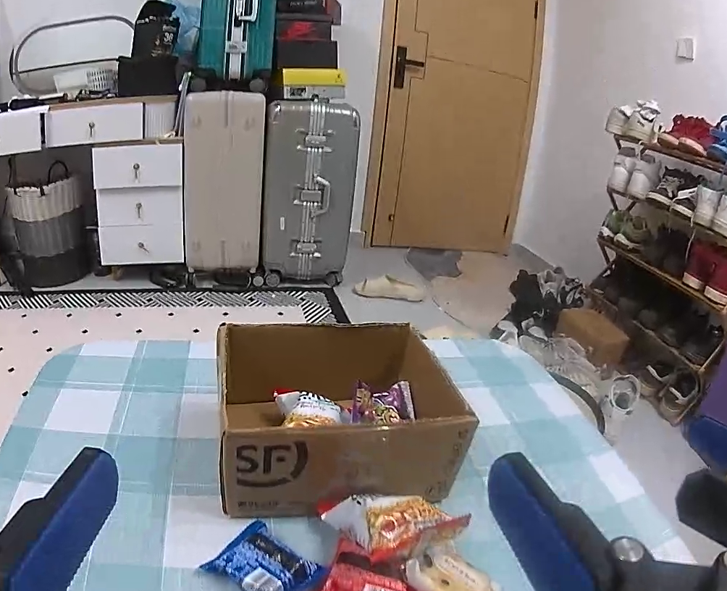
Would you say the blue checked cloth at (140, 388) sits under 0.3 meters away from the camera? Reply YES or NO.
NO
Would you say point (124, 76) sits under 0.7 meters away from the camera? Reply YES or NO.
NO
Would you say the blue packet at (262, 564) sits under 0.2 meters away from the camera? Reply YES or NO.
NO
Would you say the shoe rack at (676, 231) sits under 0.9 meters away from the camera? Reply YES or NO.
NO
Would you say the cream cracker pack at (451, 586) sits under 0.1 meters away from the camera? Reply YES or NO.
NO
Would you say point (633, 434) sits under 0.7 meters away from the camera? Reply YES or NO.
NO
